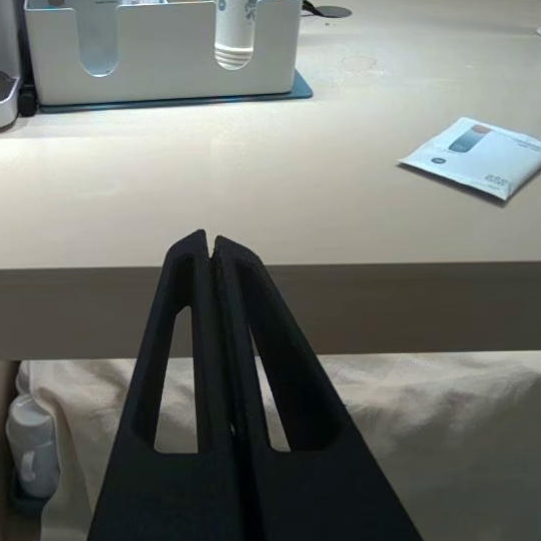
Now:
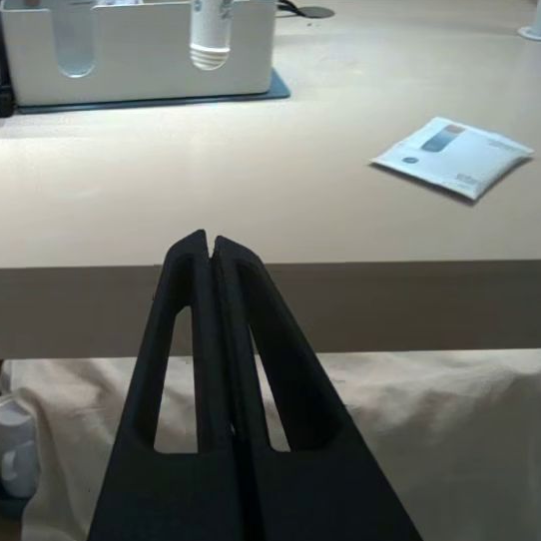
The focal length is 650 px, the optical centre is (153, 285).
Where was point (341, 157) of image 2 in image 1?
[367, 157]
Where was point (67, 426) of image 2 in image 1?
[86, 426]
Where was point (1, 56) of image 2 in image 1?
[24, 55]
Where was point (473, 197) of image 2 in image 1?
[503, 197]
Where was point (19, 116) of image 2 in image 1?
[42, 115]
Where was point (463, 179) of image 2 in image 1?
[493, 179]
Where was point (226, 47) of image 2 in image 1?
[250, 46]
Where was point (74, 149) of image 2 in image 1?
[99, 148]
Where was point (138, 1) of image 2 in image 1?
[162, 0]
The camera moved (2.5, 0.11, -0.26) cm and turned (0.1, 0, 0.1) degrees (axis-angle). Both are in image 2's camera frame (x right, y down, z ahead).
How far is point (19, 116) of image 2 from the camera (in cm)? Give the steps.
Match in image 1: (42, 115)
Lens distortion: small
Without the rotation = (42, 115) rotated by (-0.1, 0, -0.1) degrees = (42, 116)
Shift in x = 42 - 19 = 23 px
Pixels from centre = 42 - 153 = -111 px
Depth = (focal length * move right - pixels from centre * move ahead) / shift = (650 * 2.5 - (-111) * (-0.26)) / 23 = (1625 - 28.86) / 23 = 1596.14 / 23 = 69.4 cm
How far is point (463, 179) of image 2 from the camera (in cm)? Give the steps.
Match in image 1: (493, 179)
Lens distortion: small
Without the rotation = (493, 179) rotated by (-0.1, 0, -0.1) degrees = (493, 180)
Shift in x = 493 - 463 = 30 px
Pixels from centre = 493 - 153 = 340 px
Depth = (focal length * move right - pixels from centre * move ahead) / shift = (650 * 2.5 - 340 * (-0.26)) / 30 = (1625 - (-88.4)) / 30 = 1713.4 / 30 = 57.1 cm
